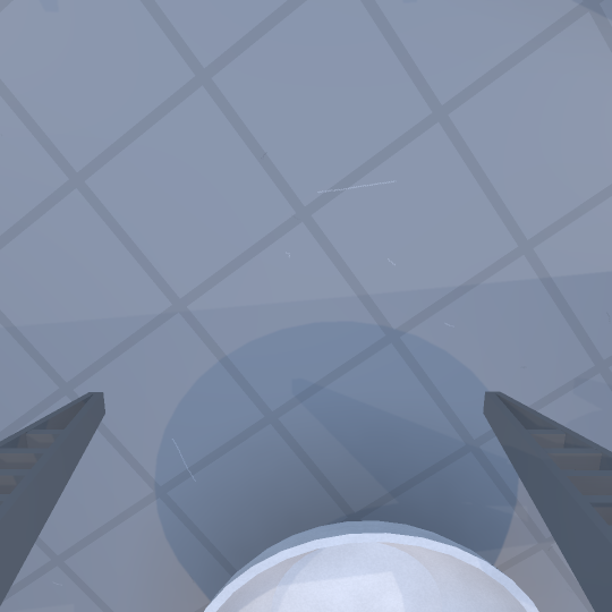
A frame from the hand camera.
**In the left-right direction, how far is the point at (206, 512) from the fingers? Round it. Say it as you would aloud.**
left: three centimetres

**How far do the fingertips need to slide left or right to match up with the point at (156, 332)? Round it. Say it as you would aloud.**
left: four centimetres

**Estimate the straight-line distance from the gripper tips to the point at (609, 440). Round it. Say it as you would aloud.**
thirteen centimetres

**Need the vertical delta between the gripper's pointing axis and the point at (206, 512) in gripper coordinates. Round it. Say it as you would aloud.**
down: seven centimetres

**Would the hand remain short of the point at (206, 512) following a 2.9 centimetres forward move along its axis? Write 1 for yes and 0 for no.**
1

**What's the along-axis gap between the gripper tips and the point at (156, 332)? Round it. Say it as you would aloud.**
six centimetres

